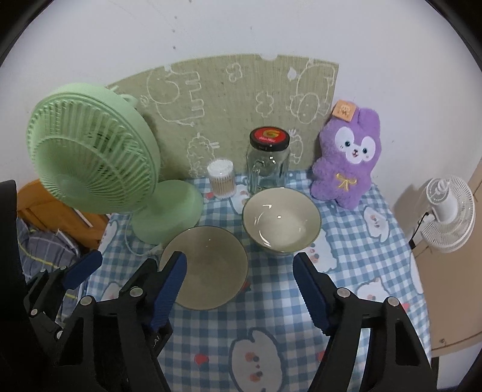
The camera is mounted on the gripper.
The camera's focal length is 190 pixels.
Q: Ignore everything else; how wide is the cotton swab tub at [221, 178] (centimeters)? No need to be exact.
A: It measures about 5cm.
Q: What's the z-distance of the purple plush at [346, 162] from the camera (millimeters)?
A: It's 306mm away.
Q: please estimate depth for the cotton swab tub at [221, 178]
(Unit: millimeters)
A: Somewhere near 358mm.
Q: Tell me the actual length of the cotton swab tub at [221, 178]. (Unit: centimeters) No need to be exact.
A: Probably 8cm.
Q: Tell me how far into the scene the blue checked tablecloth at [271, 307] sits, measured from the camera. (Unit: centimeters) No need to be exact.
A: I'd say 26cm.
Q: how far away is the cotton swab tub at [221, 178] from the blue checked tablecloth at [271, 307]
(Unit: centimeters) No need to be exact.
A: ~25cm
